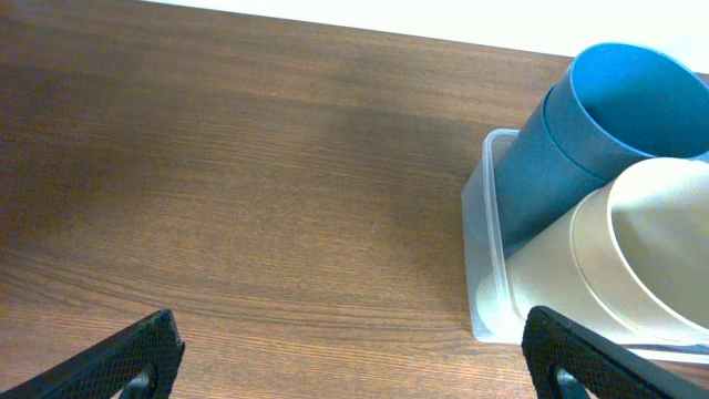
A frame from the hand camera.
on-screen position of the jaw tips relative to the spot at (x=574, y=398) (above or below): Above.
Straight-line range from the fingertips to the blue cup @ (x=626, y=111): 0.282 m.
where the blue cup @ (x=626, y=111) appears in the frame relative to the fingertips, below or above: Above.
